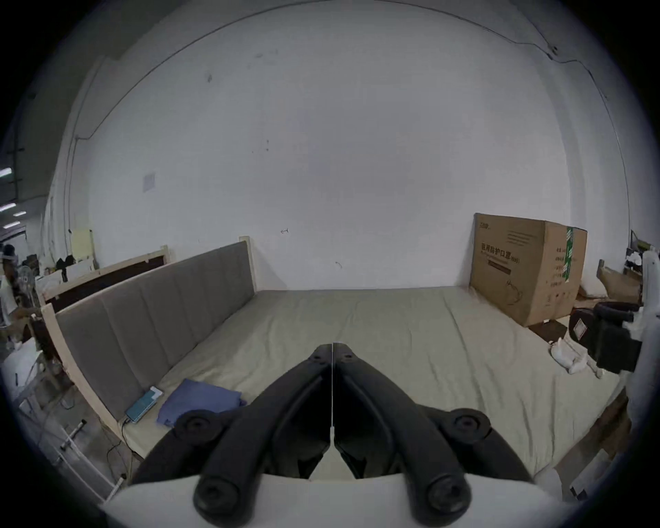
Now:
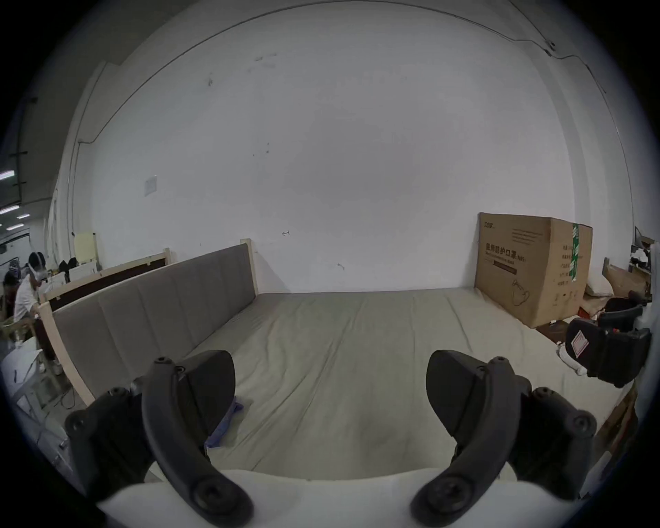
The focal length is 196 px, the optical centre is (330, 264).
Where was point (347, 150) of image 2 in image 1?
[346, 150]
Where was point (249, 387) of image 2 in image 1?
[251, 383]
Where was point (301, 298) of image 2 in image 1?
[300, 295]
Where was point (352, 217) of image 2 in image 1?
[351, 216]
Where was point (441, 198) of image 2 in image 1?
[439, 199]
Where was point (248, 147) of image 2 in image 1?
[247, 145]
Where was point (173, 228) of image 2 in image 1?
[171, 225]
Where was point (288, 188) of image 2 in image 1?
[287, 186]
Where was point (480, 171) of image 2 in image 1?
[477, 173]
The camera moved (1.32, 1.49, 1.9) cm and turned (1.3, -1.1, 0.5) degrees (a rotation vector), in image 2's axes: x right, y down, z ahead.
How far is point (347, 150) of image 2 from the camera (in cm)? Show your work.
In image 1: (346, 150)
Lens distortion: too large to triangulate
Depth by eye ≈ 101.4 cm
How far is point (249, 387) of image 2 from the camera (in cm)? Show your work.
In image 1: (251, 383)
Lens distortion: too large to triangulate
Depth by eye ≈ 47.1 cm
